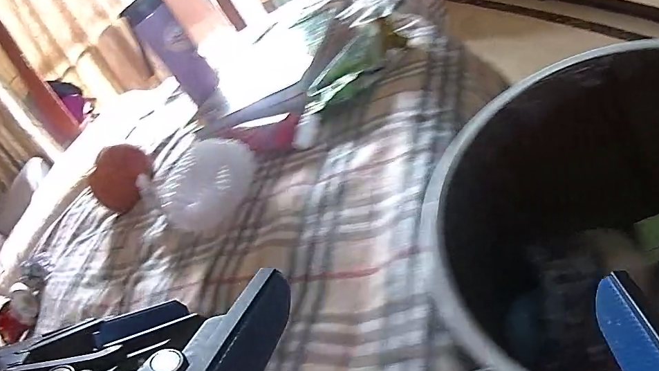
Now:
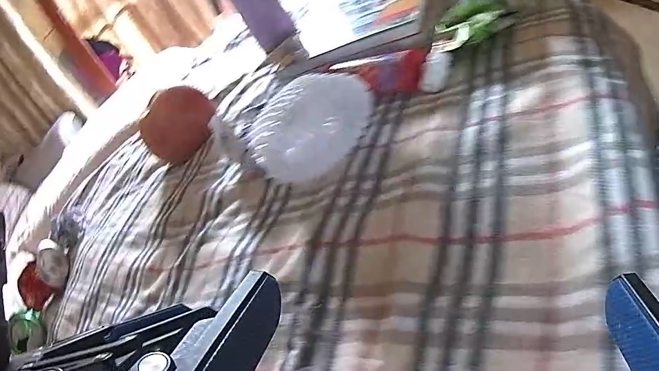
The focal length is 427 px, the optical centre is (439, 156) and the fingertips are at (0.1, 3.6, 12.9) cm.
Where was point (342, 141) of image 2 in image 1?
[233, 195]
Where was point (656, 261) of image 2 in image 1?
[419, 299]
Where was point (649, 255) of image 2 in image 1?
[416, 293]
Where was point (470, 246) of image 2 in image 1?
[304, 283]
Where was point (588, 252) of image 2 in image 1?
[379, 290]
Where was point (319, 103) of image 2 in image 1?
[210, 166]
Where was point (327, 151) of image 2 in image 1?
[221, 204]
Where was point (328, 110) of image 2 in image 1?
[218, 171]
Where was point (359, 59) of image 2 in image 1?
[258, 119]
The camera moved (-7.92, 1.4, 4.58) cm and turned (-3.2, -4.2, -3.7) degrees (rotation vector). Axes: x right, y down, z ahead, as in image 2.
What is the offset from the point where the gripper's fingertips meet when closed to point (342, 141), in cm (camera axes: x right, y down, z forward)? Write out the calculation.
Same point in image 1: (233, 195)
Lens distortion: too large to triangulate
Depth: about 27.9 cm
Right of the camera: about -6.5 cm
Down from the camera: about -1.0 cm
From the fingertips = (right, down, depth) - fingertips = (-6.5, -1.0, 27.9) - (0.1, 3.6, 12.9) = (-6.6, -4.6, 15.0) cm
Between the fingers? no
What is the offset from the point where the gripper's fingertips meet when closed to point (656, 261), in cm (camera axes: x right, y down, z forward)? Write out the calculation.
Same point in image 1: (419, 299)
Lens distortion: too large to triangulate
Depth: about 14.2 cm
Right of the camera: about 8.1 cm
Down from the camera: about 4.0 cm
From the fingertips = (right, down, depth) - fingertips = (8.1, 4.0, 14.2) - (0.1, 3.6, 12.9) = (8.0, 0.4, 1.3) cm
Between the fingers? no
